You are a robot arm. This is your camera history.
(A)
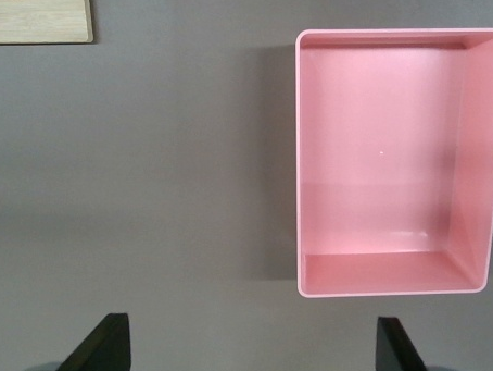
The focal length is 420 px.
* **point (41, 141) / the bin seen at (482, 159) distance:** 58 centimetres
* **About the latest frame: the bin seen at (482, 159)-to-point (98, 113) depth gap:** 8 centimetres
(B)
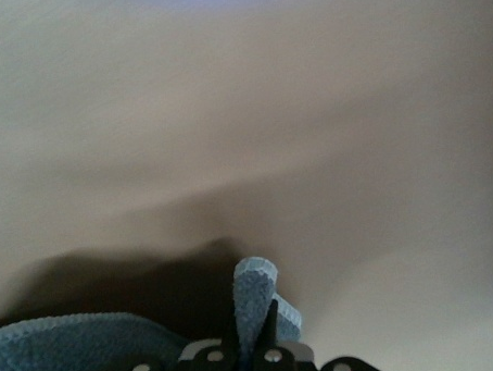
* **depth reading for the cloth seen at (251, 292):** 13 centimetres
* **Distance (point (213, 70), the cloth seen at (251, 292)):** 7 centimetres
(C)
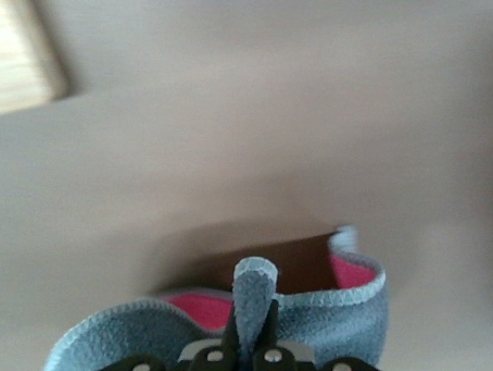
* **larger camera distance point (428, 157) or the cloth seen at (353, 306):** point (428, 157)
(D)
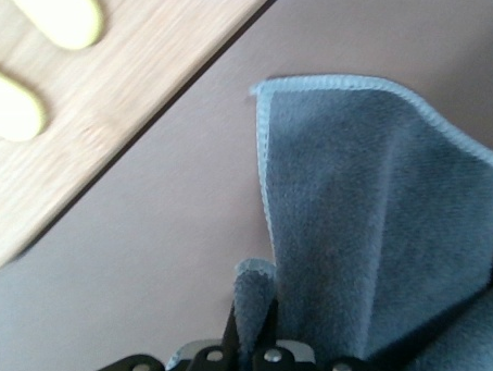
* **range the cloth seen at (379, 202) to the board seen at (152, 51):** 10 centimetres
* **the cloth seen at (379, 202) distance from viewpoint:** 16 centimetres
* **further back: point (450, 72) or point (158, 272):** point (158, 272)
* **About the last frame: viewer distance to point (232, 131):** 18 centimetres
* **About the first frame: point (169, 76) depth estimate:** 56 centimetres
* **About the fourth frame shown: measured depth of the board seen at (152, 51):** 16 centimetres
